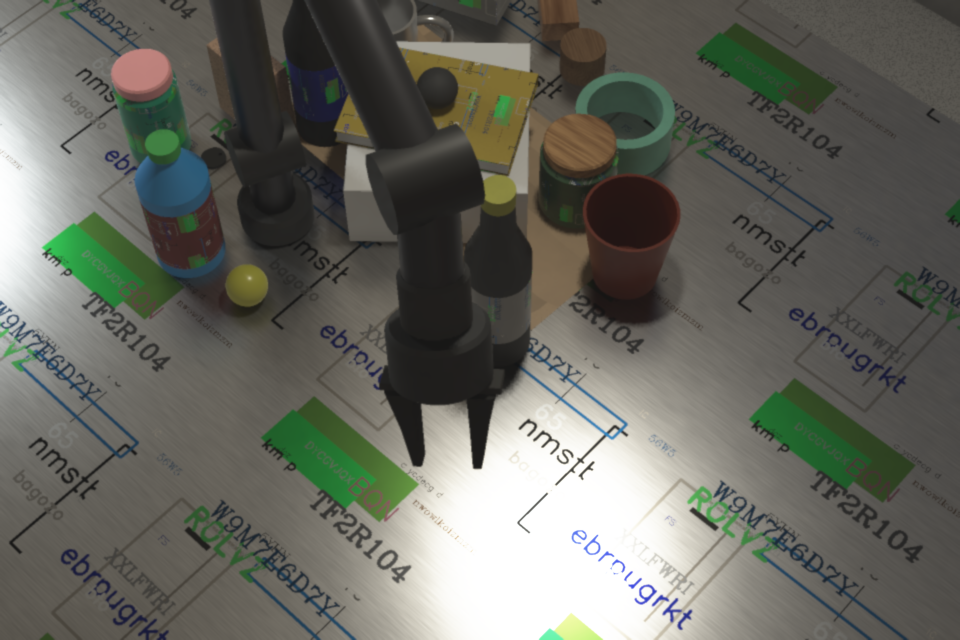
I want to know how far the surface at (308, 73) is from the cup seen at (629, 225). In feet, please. about 1.1 feet
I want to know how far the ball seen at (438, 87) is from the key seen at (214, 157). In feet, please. about 0.9 feet
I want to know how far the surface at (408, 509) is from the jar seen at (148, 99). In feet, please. about 1.5 feet
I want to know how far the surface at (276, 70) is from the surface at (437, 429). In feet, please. about 1.3 feet
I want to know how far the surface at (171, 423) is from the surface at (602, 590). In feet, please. about 1.4 feet
